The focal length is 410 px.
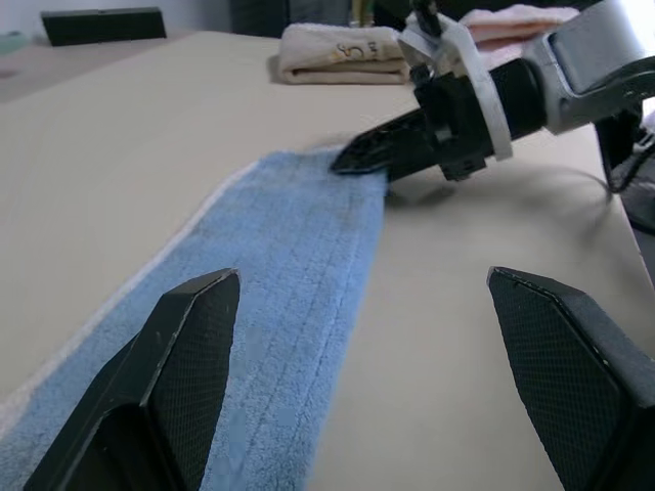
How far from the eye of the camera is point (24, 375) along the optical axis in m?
0.17

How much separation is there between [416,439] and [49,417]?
139 mm

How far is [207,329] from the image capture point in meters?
0.08

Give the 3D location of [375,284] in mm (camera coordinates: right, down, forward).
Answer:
(25, 20, 214)

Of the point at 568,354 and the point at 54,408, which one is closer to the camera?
the point at 568,354

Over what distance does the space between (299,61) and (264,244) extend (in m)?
0.34

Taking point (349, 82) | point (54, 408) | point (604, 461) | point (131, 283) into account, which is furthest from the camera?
point (349, 82)

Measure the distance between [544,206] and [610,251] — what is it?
0.05m

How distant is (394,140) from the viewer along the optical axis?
0.875 ft

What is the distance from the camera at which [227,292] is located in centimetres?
9.4

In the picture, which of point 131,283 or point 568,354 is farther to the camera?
point 131,283

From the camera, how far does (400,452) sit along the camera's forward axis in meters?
0.15

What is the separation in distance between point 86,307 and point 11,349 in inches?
1.32

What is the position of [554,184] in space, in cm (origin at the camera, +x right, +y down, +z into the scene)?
(17.5, -4.9, 31.0)

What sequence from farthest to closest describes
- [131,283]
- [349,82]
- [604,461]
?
[349,82]
[131,283]
[604,461]

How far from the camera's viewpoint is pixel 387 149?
26.9cm

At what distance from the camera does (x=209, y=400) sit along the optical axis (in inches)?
3.08

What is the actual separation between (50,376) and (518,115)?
0.28 meters

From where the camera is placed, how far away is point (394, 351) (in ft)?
0.60

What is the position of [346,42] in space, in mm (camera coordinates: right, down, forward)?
(22, -251, 488)

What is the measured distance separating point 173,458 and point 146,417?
11 millimetres

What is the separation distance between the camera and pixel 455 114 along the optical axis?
23.6 centimetres
